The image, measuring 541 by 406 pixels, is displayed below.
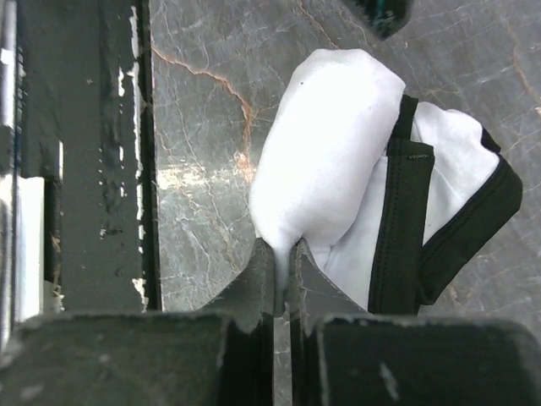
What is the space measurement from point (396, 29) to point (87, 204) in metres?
0.158

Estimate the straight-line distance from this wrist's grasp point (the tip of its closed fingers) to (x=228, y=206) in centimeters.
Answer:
4.5

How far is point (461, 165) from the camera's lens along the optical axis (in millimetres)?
158

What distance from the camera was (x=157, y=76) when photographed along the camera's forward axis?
195 mm

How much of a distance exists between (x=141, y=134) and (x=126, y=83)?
0.028 meters

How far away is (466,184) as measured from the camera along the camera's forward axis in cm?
15.6

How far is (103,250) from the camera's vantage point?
0.179 meters

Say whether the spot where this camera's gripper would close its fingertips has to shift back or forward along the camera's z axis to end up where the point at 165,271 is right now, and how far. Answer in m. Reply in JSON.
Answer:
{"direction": "forward", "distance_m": 0.028}

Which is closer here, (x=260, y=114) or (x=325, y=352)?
(x=325, y=352)

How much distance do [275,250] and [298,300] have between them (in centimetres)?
4.4

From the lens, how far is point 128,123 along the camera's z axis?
0.622 feet

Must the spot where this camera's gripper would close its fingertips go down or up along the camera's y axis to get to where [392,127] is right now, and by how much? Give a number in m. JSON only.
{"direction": "up", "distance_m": 0.048}

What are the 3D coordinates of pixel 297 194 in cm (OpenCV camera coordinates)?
(1.0, -0.3, 13.4)

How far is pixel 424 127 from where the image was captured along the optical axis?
16.4 cm

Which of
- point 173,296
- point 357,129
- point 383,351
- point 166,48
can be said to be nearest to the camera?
point 383,351

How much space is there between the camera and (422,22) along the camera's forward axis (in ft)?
0.657

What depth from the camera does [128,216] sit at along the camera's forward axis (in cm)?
18.2

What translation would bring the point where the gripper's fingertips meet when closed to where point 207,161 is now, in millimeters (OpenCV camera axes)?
(-37, -38, 38)

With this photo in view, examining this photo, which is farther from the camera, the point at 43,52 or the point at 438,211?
the point at 43,52

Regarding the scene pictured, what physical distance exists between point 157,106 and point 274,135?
0.268 feet

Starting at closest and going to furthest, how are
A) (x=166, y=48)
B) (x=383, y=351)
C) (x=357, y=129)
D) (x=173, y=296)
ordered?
1. (x=383, y=351)
2. (x=357, y=129)
3. (x=173, y=296)
4. (x=166, y=48)

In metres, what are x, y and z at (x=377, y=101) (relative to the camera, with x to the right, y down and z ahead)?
(0.041, -0.039, 0.139)

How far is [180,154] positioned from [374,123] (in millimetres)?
99

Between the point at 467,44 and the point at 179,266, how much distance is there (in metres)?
0.196

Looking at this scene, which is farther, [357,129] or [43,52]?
[43,52]

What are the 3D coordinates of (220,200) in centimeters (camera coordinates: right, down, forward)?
(-2.5, -0.1, 18.4)

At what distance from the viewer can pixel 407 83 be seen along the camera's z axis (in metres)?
0.194
